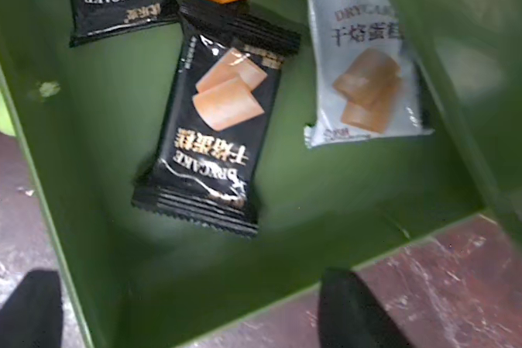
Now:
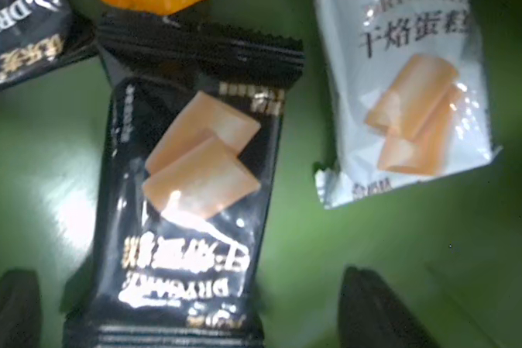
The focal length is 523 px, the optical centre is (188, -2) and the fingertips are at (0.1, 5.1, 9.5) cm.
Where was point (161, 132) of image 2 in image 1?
[208, 68]
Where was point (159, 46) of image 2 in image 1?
[213, 19]
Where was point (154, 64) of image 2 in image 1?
[209, 29]
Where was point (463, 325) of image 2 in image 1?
[385, 227]
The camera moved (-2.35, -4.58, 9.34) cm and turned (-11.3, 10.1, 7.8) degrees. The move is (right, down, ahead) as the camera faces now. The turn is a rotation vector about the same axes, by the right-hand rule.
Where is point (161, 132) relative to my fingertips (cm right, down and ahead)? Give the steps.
In image 1: (208, 68)
Lens distortion: small
With the camera's turn undone = (208, 68) rotated by (11.3, -10.1, -7.8) degrees = (118, -32)
Disparity in y = -32 − 132 = -164 px
Pixels from centre = -32 − (-2) = -30 px
Depth = (focal length × move down − pixels from centre × move ahead) / disparity = (523 × (-4.58) − (-30) × 9.34) / (-164) = (-2395.34 − (-280.2)) / (-164) = -2115.14 / (-164) = 12.9 cm
Right of the camera ≈ -0.7 cm
Down from the camera ≈ 3.1 cm
Offset = (right, down, depth) − fingertips = (-0.7, 3.1, 12.9) − (0.1, 5.1, 9.5) = (-0.8, -2.0, 3.4) cm
Between the fingers? no
